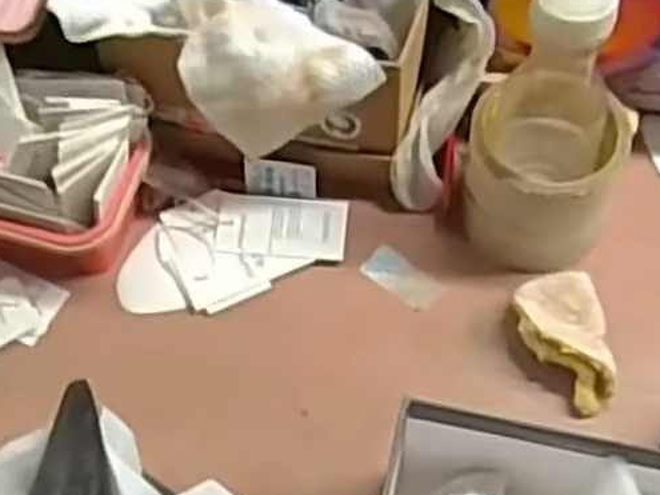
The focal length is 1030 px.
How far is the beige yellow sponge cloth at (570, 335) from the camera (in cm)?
58.1
